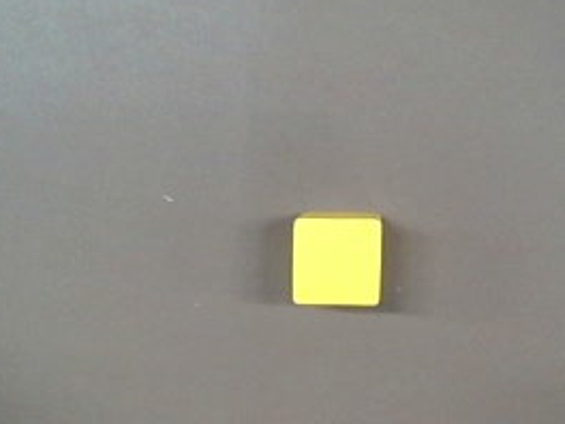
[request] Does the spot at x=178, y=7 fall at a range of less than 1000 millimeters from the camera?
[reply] yes
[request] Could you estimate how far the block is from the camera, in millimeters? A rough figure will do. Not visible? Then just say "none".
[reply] about 466 millimeters
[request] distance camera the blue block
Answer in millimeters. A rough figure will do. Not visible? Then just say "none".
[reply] none
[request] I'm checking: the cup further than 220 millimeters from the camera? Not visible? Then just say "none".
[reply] none
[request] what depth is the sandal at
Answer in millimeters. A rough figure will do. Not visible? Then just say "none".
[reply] none
